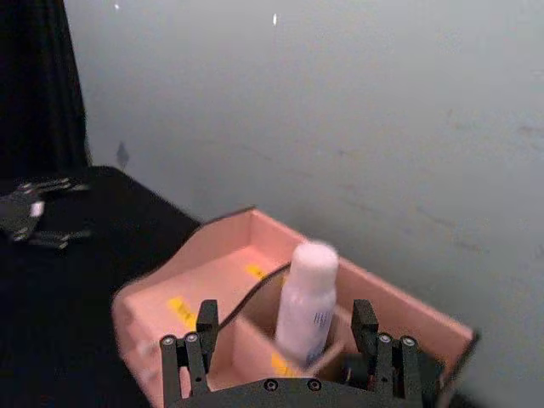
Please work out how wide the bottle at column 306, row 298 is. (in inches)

Approximately 1.7 inches

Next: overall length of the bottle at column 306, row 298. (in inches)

Approximately 3.9 inches

